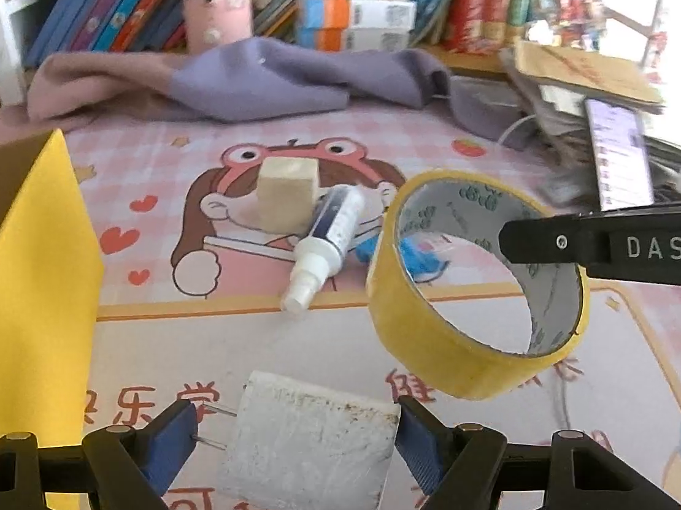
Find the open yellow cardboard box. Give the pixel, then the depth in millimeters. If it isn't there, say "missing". 14,302, 169 mm
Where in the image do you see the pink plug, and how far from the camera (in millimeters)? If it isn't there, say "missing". missing
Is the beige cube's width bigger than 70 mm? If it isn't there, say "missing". no
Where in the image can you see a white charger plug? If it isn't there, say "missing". 308,455
